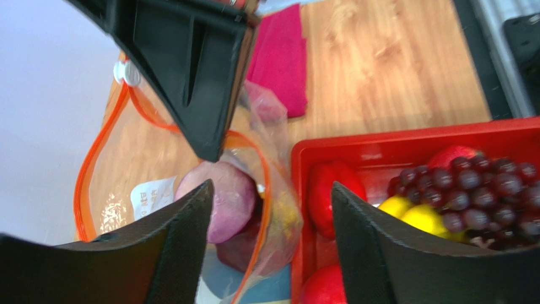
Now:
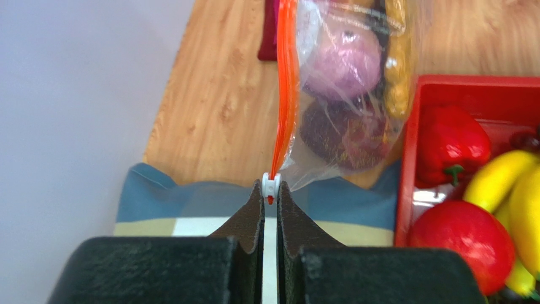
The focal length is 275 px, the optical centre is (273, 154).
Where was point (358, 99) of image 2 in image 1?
hidden
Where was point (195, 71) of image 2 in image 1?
[117, 151]
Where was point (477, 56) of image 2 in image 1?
[359, 106]
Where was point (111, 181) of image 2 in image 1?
hidden
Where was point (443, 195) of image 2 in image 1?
hidden
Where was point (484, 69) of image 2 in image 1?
[366, 117]
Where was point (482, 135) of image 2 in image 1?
[358, 189]
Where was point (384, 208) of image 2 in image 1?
[277, 279]
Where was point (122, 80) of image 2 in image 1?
[36, 179]
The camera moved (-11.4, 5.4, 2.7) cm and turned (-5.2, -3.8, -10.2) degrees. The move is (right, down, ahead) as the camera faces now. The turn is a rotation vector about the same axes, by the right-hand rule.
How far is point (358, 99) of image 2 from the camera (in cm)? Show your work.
Same point in image 1: hidden, so can't triangulate
Depth ≈ 19.3 cm
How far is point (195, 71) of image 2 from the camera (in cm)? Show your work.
Same point in image 1: (117, 151)
Lens distortion: small
With the camera's turn undone = (117, 151) rotated by (5.2, 3.8, 10.2) degrees = (144, 101)
Disparity in x = 144 - 195 = -51 px
Pixels from centre = 144 - 273 = -129 px
Depth = (focal length × move right - pixels from centre × move ahead) / disparity = (275 × (-11.4) - (-129) × 2.7) / (-51) = (-3135 - (-348.3)) / (-51) = -2786.7 / (-51) = 54.6 cm
